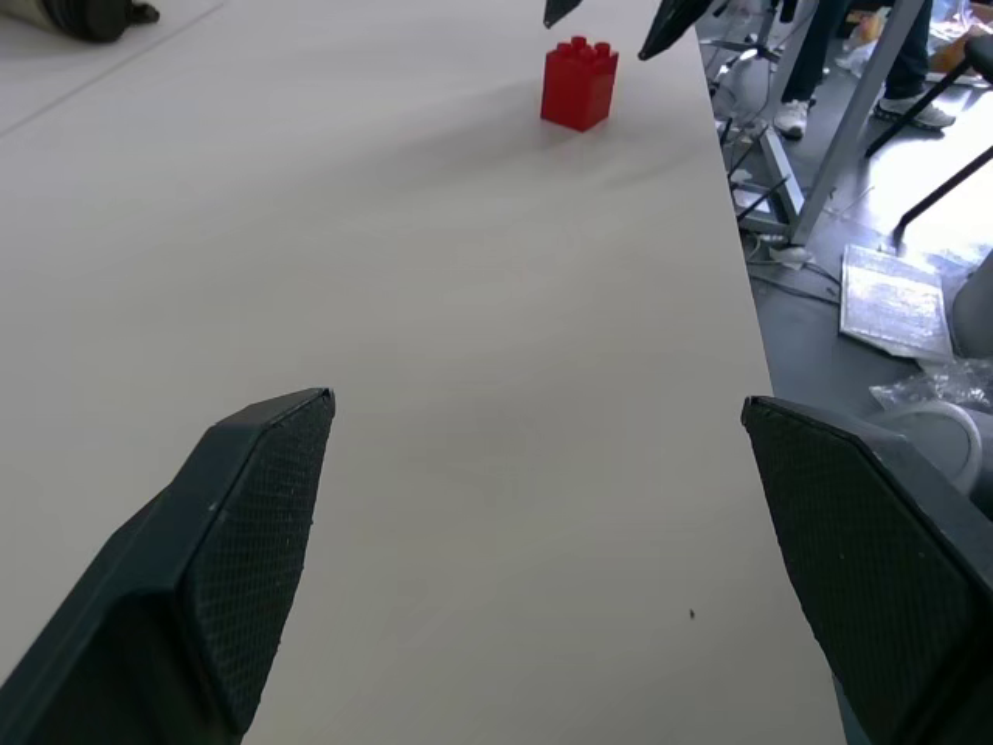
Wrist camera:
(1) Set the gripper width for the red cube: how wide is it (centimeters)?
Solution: 4.0 centimetres.
